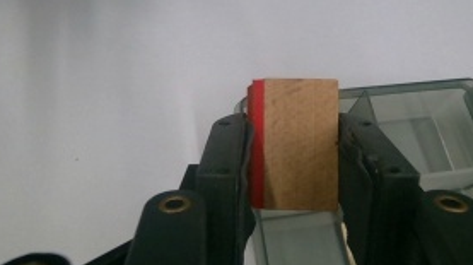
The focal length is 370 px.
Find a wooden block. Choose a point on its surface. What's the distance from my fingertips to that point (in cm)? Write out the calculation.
Where the fingertips would meet: pixel (289, 141), depth ~ 11.2 cm
Wooden block: pixel (292, 105), depth ~ 8.4 cm
Ahead = object depth - fingertip depth = 8.4 - 11.2 = -2.8 cm
Right of the fingertips ~ -0.2 cm
Down from the fingertips ~ -1.0 cm
Distance = sqrt(ahead**2 + right**2 + down**2) = sqrt((-2.8)**2 + (-0.2)**2 + (-1.0)**2) = 3.0 cm
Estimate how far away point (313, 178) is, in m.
0.084
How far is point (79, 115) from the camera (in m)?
0.205
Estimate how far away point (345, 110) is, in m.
0.193
